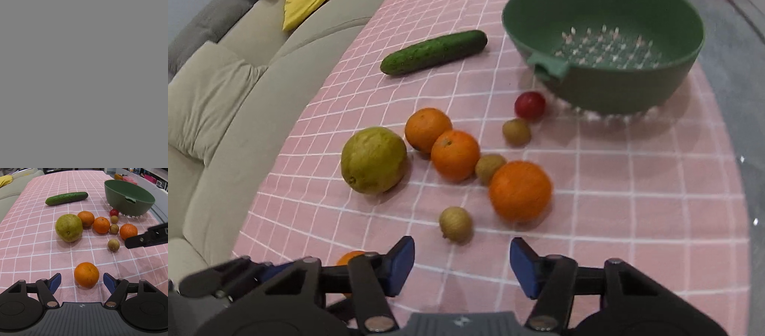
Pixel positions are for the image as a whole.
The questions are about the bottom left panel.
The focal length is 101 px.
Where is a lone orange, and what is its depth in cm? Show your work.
Position in the image: (86, 274)
Edge pixels: (75, 267), (97, 282)
Size in the image = sqrt((97 - 75)**2 + (282 - 267)**2) = 27 px
Actual size ~ 4.6 cm
Depth = focal length * actual size / size in the image = 101 * 4.6 / 27 = 17.2 cm
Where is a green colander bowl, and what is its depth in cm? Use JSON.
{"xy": [122, 200], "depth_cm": 24.9}
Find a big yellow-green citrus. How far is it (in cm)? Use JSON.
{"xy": [69, 228], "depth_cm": 19.5}
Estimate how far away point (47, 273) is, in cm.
19.6
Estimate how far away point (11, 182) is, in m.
0.682
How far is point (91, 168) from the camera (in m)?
2.633
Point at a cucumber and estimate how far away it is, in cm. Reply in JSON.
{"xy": [66, 198], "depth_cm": 32.2}
